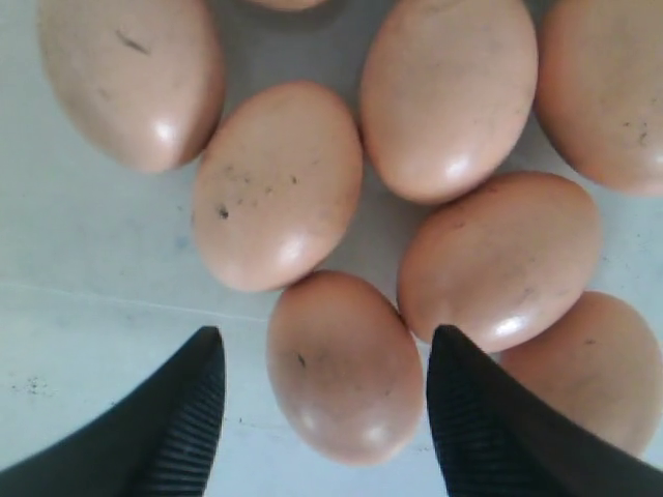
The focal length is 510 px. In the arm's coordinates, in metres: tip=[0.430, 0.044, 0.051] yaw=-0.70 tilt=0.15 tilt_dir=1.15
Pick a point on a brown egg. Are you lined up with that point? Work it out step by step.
Brown egg: pixel (344, 362)
Spot straight below the gripper: (328, 345)
Error right in the image ≈ 0.004 m
Error up in the image ≈ -0.005 m
Image right, in the arm's axes = (cos(yaw), sin(yaw)) = (cos(-0.70), sin(-0.70)) = (0.765, -0.644)
Image up, in the arm's axes = (-sin(yaw), cos(yaw)) = (0.644, 0.765)
Move = error right × image right + error up × image up = 0.004 × (0.765, -0.644) + (-0.005) × (0.644, 0.765) = (0.000, -0.006) m
Target = tip + move = (0.430, 0.044) + (0.000, -0.006) = (0.430, 0.038) m
Length of the move = √(0.000² + (-0.006)²) = 0.006 m
Lined up (within 0.02 m)? 0.006 < 0.02, so yes
